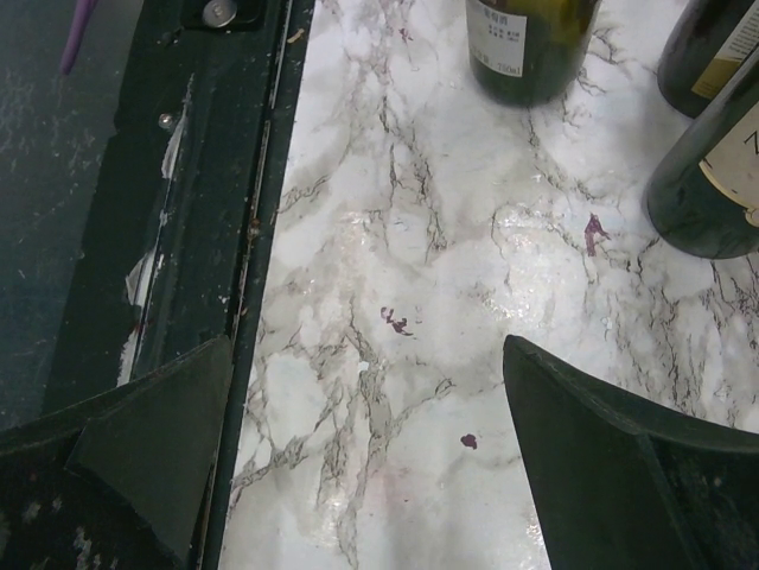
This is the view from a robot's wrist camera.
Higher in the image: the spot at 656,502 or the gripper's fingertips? the gripper's fingertips
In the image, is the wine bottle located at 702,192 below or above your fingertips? above
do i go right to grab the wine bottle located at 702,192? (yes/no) yes
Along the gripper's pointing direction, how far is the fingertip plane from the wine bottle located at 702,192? 10.0 cm
